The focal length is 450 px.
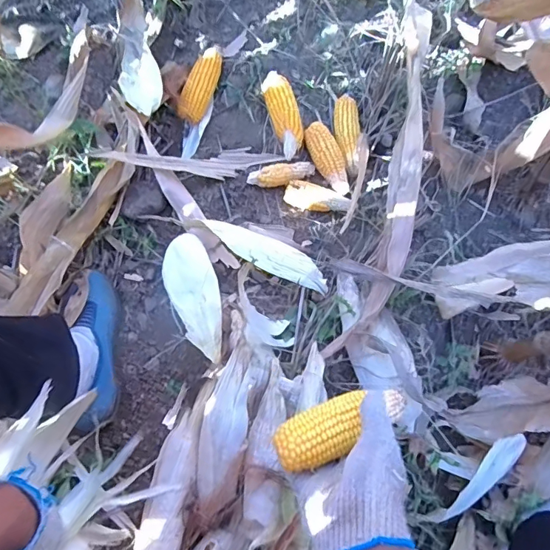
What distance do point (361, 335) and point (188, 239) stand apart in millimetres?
300

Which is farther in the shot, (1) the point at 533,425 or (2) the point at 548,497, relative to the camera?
(2) the point at 548,497

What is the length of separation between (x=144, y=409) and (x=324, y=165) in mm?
475

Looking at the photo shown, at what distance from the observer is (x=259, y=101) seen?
2.731 feet

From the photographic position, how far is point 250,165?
2.513ft

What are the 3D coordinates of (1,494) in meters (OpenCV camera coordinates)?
(-0.229, 0.184, 0.376)

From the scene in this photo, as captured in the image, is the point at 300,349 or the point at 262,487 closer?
the point at 262,487

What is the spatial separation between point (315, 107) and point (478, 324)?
18.73 inches

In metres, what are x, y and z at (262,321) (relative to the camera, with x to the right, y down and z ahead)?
(-0.018, 0.070, 0.670)

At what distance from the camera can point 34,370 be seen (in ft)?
1.557

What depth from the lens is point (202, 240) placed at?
720 mm

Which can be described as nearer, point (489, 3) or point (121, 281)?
point (489, 3)

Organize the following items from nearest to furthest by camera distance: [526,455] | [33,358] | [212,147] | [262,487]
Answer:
[33,358] → [262,487] → [526,455] → [212,147]

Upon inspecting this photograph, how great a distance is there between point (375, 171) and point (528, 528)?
552 millimetres

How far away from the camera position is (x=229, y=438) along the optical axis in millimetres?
549

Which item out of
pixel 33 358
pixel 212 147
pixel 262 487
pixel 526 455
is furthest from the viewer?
pixel 212 147

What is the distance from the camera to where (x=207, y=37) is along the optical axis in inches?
37.26

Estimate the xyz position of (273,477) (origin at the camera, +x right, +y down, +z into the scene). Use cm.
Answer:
(-0.2, 24.6, 54.6)

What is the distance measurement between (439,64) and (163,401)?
77.5cm

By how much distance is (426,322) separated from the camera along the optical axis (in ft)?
2.298

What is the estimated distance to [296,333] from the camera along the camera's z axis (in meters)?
0.664

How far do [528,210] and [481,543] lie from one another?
54.3 cm

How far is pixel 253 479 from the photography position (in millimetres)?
550
